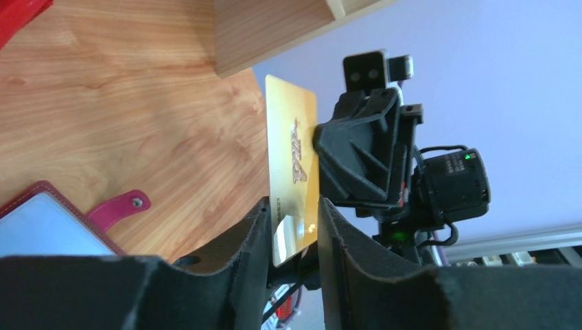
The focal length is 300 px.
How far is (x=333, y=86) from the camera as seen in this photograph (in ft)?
2.022

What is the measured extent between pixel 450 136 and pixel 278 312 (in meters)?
0.461

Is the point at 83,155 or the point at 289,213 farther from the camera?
the point at 83,155

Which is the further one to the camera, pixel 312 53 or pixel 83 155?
pixel 312 53

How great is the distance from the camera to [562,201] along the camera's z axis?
23.46 inches

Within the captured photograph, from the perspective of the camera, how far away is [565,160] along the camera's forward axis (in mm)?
561

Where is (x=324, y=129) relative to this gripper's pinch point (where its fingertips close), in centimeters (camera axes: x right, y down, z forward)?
(1.7, -3.9, 1.9)

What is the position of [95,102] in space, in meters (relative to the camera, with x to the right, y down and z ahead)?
(-0.186, -0.060, 0.272)

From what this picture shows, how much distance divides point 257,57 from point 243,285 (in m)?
0.432

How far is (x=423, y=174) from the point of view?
290mm

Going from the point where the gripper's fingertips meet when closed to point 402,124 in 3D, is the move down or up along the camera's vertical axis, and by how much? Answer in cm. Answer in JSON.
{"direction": "up", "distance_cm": 5.5}

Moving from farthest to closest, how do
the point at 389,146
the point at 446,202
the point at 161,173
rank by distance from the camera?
1. the point at 161,173
2. the point at 446,202
3. the point at 389,146

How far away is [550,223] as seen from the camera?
62.2 centimetres

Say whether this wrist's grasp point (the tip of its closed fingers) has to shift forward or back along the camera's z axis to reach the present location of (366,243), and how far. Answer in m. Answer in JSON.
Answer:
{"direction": "back", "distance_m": 0.061}

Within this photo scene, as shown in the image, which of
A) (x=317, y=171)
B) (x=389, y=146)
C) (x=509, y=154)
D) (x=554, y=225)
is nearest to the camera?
(x=317, y=171)

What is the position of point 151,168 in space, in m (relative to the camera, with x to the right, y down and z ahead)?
(-0.153, 0.000, 0.311)

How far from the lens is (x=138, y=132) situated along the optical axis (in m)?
0.308

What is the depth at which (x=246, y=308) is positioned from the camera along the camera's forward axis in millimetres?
70

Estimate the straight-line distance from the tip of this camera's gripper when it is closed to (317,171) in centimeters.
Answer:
3.2

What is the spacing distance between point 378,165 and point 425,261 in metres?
0.173

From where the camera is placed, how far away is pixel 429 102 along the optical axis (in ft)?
1.890

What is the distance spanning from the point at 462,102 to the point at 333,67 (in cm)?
25.5

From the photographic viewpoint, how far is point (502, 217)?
642 mm

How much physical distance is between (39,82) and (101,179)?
0.089 m

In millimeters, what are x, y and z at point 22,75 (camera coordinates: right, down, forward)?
(-209, -70, 224)

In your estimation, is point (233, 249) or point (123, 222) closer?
point (233, 249)

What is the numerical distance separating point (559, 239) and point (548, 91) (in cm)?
31.4
